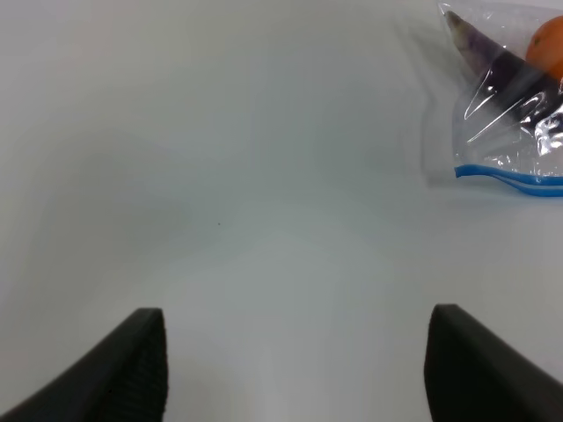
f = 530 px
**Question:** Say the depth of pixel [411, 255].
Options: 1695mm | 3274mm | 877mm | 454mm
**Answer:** 454mm

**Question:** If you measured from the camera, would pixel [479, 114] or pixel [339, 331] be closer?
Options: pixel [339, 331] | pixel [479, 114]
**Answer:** pixel [339, 331]

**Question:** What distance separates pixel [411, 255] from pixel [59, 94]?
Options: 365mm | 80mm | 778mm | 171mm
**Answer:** 365mm

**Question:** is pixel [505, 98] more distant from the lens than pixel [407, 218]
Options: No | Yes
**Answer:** Yes

